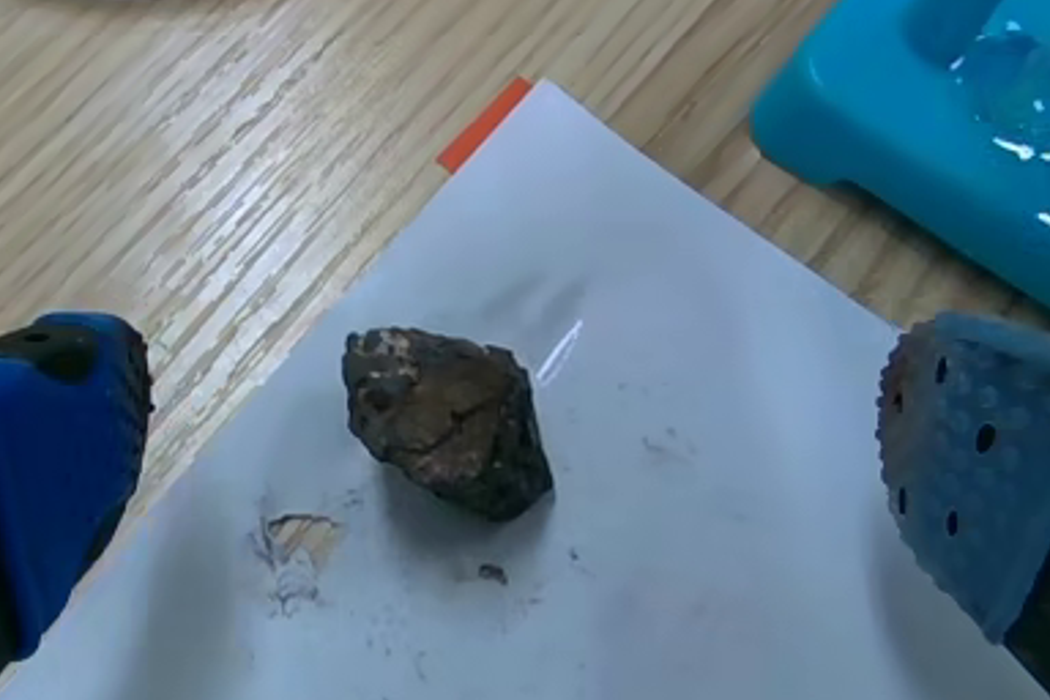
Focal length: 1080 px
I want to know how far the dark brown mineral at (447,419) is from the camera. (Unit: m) 0.119 m
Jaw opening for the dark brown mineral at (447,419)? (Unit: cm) 2.4 cm
